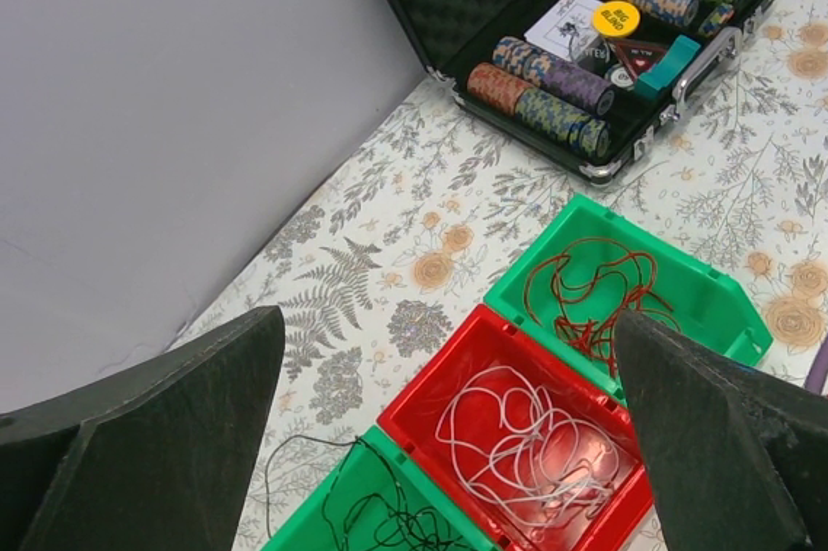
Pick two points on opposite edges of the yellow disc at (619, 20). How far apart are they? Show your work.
Physical size ≈ 4.9 cm
Endpoints: (592, 20), (639, 20)
Apparent size = 639 - 592 = 47 px
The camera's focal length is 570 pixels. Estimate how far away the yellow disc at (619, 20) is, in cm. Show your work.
Distance from the camera = focal length · physical size / apparent size = 570 · 4.9 / 47 = 59.4 cm
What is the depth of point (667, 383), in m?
0.12
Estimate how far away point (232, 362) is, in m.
0.12
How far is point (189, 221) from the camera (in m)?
0.54
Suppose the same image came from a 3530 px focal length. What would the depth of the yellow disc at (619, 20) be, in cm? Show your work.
Distance from the camera = focal length · physical size / apparent size = 3530 · 4.9 / 47 = 368.0 cm
